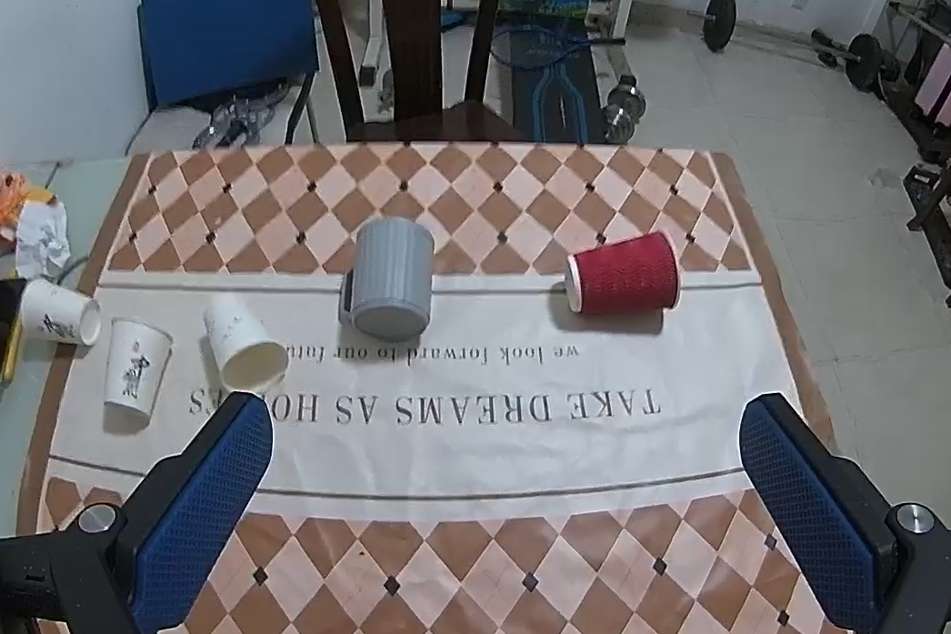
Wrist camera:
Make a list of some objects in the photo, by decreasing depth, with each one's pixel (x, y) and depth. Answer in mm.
gray mug: [385, 295], 527 mm
white paper cup: [246, 358], 505 mm
white paper cup: [48, 310], 479 mm
white paper cup: [139, 353], 473 mm

